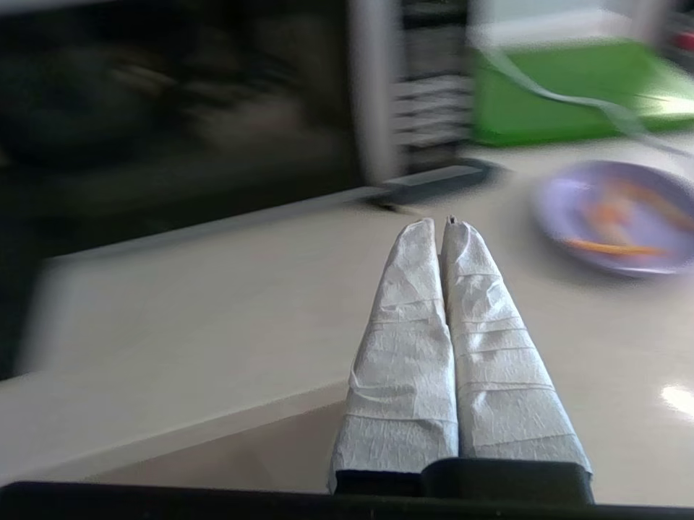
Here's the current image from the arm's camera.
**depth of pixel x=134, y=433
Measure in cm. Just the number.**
42.4

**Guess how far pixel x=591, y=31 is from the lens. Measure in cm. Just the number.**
83.0

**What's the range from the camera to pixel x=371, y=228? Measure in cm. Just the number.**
56.7

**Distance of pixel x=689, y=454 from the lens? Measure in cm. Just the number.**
36.0

